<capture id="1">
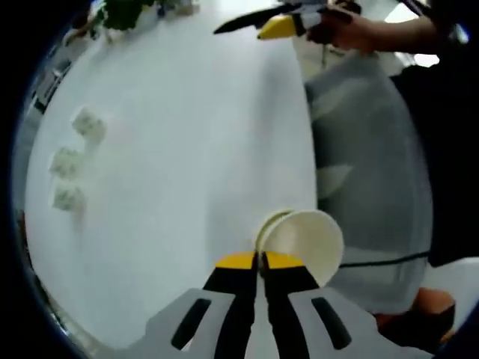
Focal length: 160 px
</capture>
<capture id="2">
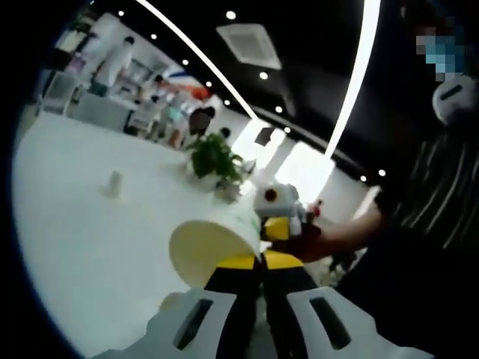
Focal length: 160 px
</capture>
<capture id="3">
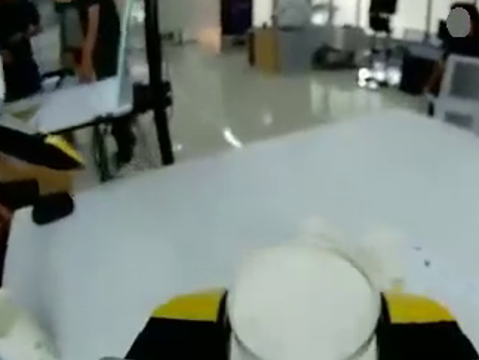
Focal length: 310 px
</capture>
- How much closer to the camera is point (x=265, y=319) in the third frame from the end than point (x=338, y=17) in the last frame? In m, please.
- 5.189 meters
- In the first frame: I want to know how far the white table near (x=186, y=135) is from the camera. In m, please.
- 0.220 meters
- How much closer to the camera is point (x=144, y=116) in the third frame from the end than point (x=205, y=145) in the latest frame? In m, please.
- 2.645 meters
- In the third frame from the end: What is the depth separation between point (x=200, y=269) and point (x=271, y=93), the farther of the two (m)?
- 0.074 meters
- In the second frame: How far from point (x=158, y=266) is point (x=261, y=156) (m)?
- 5.651 meters
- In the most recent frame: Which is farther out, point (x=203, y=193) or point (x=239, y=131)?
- Point (x=239, y=131)
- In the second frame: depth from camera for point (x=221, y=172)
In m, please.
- 0.887 meters
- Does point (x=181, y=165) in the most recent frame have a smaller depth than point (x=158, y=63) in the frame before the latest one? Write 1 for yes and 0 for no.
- 1
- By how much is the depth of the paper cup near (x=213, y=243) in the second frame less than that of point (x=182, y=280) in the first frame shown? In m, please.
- 0.078 meters
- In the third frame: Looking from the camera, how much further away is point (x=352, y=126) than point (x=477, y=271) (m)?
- 0.510 meters
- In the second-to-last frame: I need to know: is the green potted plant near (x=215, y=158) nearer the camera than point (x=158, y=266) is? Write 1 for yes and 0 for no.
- 0
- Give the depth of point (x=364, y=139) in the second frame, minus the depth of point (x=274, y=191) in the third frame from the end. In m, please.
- 2.854 meters
